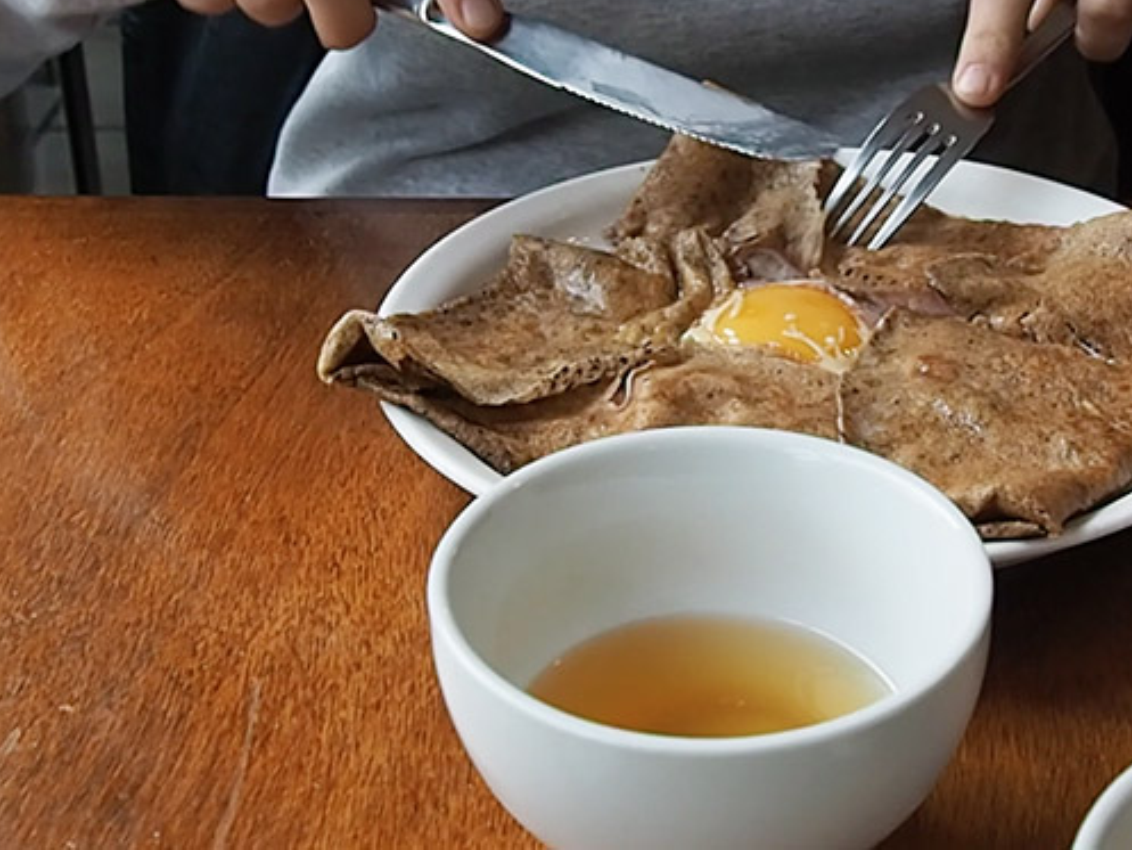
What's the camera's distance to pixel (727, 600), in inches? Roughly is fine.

28 in

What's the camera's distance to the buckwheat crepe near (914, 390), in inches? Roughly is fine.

32 in

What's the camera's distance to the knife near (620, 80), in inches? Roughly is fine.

35 in

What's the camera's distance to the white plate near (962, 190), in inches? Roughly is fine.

38 in

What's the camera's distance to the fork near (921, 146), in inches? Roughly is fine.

36 in

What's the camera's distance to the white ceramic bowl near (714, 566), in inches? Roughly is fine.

28 in

